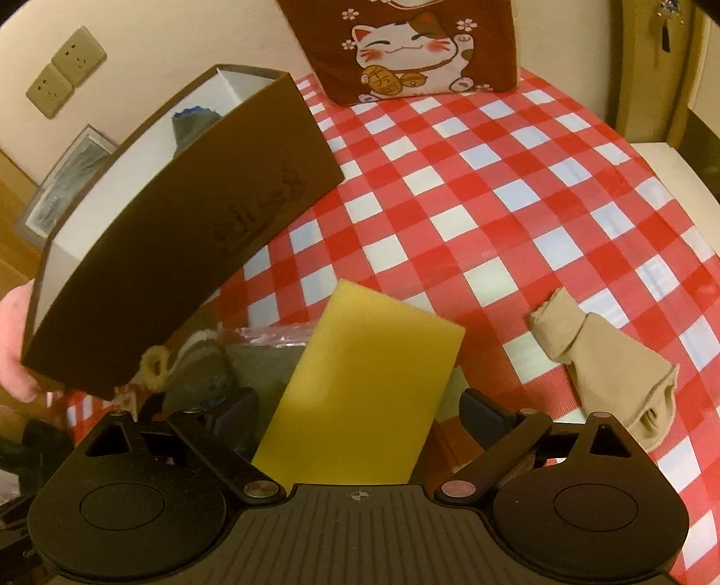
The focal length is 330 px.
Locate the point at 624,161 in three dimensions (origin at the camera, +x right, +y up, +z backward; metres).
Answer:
(0.225, 0.128, -0.198)

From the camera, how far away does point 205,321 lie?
0.28m

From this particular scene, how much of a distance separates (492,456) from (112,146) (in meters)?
0.66

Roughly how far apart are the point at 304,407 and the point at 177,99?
42.5cm

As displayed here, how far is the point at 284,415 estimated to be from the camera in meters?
0.15

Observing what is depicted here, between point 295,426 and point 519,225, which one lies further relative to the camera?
point 519,225

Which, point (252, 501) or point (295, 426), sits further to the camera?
point (295, 426)

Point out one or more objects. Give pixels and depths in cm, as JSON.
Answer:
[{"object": "yellow sponge", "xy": [360, 382], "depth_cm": 15.4}, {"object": "red cat-print cushion", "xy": [409, 50], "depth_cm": 26.6}, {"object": "tan stocking", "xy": [607, 364], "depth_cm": 13.8}]

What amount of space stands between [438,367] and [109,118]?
2.139 ft

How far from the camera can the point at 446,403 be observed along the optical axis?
184mm

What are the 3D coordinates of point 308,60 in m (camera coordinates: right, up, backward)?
(-0.057, 0.289, -0.305)

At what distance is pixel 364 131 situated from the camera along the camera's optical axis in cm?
32.1

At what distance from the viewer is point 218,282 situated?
0.29 metres

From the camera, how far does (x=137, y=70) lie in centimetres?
35.2

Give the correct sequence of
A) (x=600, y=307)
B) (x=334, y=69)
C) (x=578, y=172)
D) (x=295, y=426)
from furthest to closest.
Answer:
1. (x=334, y=69)
2. (x=578, y=172)
3. (x=600, y=307)
4. (x=295, y=426)

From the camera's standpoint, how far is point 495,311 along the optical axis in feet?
0.65

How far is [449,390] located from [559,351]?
0.07 meters

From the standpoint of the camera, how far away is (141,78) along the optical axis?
36.8 cm
